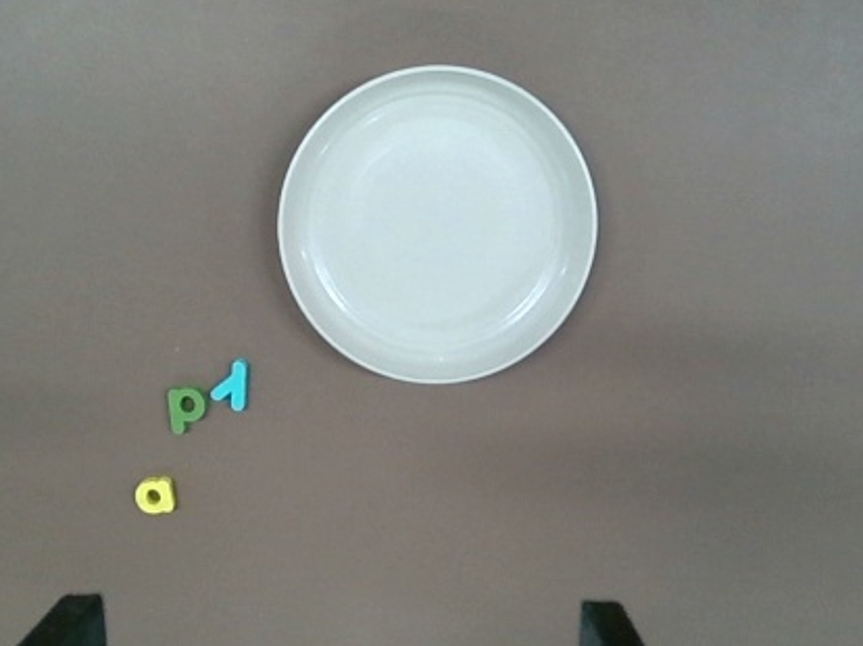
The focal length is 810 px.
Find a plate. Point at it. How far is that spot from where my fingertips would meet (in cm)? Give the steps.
Where the fingertips would meet: at (350, 618), depth ≈ 16.4 cm
Plate: at (436, 211), depth ≈ 51.9 cm
Forward = object depth - fingertip depth = 51.9 - 16.4 = 35.5 cm
Right of the fingertips ≈ 3.2 cm
Down from the fingertips ≈ -13.2 cm
Total distance = sqrt(forward^2 + right^2 + down^2) = sqrt(35.5^2 + 3.2^2 + (-13.2)^2) = 38.0 cm
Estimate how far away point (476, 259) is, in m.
0.527
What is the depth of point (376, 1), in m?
0.491
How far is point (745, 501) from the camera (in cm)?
57.5
